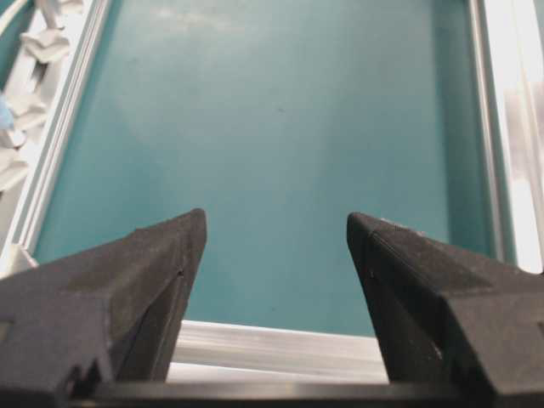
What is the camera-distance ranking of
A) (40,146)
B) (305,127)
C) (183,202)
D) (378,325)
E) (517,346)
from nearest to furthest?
(517,346) < (378,325) < (40,146) < (183,202) < (305,127)

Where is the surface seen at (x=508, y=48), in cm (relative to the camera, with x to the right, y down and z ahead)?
(15.2, -9.5, 33.3)

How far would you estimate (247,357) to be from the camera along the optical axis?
238 millimetres

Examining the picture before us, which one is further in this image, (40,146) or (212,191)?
(212,191)

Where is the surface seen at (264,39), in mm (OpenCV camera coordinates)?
(1, -106, 356)

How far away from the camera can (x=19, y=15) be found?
356 mm

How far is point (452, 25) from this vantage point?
37.2 cm

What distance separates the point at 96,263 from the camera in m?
0.105

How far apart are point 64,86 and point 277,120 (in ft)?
0.403

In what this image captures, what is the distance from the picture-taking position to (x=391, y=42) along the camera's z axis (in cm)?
36.1

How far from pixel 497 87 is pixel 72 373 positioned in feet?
1.001

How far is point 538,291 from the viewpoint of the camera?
94 millimetres

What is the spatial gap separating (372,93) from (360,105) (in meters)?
0.013

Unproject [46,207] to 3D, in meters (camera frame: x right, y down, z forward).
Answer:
(-0.114, 0.004, 0.286)

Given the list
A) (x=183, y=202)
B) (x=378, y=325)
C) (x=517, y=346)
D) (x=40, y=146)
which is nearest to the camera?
(x=517, y=346)

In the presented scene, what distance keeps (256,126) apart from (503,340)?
24.9 centimetres

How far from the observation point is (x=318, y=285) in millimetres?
282

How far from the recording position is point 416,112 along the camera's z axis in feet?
1.103

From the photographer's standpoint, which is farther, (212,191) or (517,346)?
(212,191)

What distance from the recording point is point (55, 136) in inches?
11.44

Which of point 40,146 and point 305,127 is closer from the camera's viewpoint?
point 40,146

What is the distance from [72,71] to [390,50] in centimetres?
20.1

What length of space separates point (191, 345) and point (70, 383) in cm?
15.7
